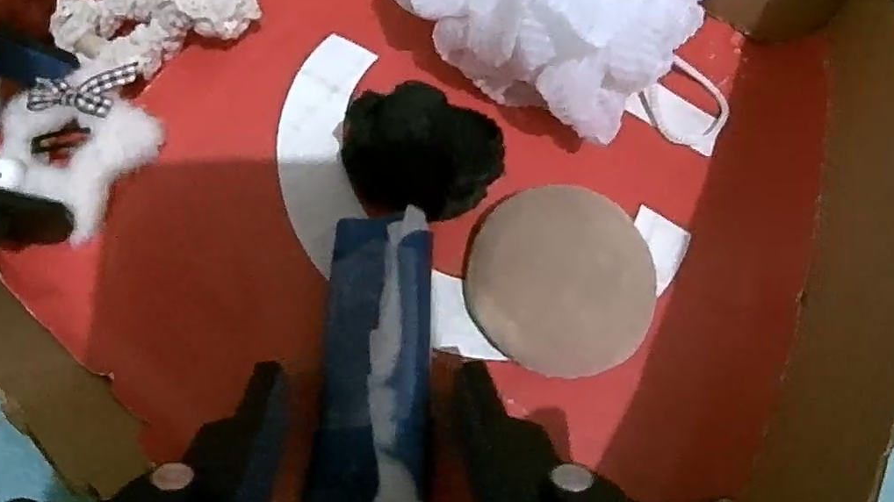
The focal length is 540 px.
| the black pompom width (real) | 4.2 centimeters |
